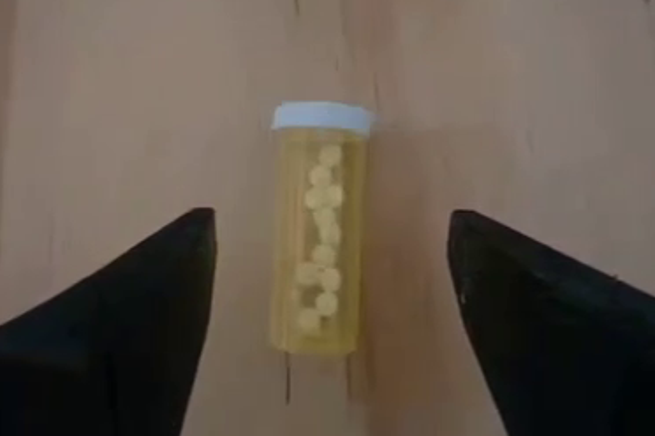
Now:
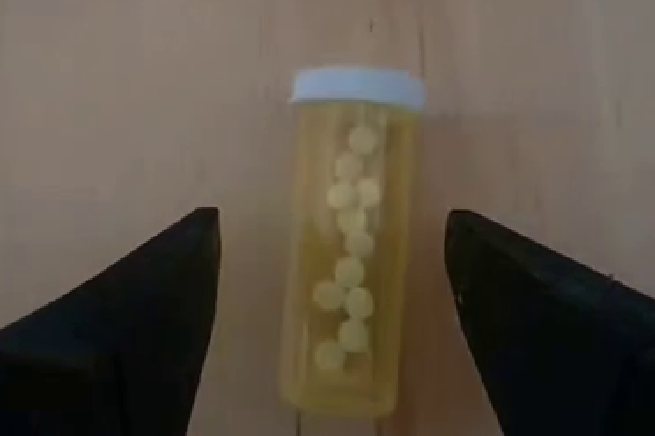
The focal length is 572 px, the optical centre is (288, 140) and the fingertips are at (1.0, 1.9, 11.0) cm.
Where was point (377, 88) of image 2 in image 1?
[338, 118]
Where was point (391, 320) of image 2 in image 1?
[352, 290]
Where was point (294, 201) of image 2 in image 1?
[278, 204]
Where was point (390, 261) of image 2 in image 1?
[350, 246]
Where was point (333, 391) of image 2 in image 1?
[312, 341]
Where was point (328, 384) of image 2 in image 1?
[308, 337]
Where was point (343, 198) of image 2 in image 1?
[317, 200]
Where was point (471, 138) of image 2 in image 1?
[419, 151]
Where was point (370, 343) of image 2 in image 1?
[339, 309]
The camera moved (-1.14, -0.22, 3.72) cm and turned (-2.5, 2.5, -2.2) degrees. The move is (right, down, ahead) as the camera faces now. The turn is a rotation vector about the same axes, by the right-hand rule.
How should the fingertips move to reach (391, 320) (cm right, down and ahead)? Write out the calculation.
In image 1: (352, 290)
Lens distortion: small
With the camera's turn undone = (352, 290) rotated by (2.5, -2.5, 2.2) degrees = (321, 265)
Parallax in x = 321 - 391 = -70 px
Pixels from centre = 321 - 288 = 33 px
Depth = (focal length × move right - pixels from centre × move ahead) / parallax = (572 × (-1.14) - 33 × 3.72) / (-70) = (-652.08 - 122.76) / (-70) = -774.84 / (-70) = 11.1 cm
Right of the camera = (x - centre x) × depth / focal length = (391 - 288) × 11.1 / 572 = 2.0 cm
Down from the camera = (y - centre y) × depth / focal length = (320 - 140) × 11.1 / 572 = 3.5 cm
Offset = (right, down, depth) - fingertips = (2.0, 3.5, 11.1) - (1.0, 1.9, 11.0) = (1.0, 1.6, 0.1) cm
Between the fingers? maybe
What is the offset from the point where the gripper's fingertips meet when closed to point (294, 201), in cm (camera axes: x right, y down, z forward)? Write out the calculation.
In image 1: (278, 204)
Lens distortion: small
With the camera's turn undone = (278, 204) rotated by (2.5, -2.5, 2.2) degrees = (251, 178)
Parallax in x = 251 - 294 = -43 px
Pixels from centre = 251 - 288 = -37 px
Depth = (focal length × move right - pixels from centre × move ahead) / parallax = (572 × (-1.14) - (-37) × 3.72) / (-43) = (-652.08 - (-137.64)) / (-43) = -514.44 / (-43) = 12.0 cm
Right of the camera = (x - centre x) × depth / focal length = (294 - 288) × 12.0 / 572 = 0.1 cm
Down from the camera = (y - centre y) × depth / focal length = (201 - 140) × 12.0 / 572 = 1.3 cm
Offset = (right, down, depth) - fingertips = (0.1, 1.3, 12.0) - (1.0, 1.9, 11.0) = (-0.9, -0.6, 1.0) cm
Between the fingers? maybe
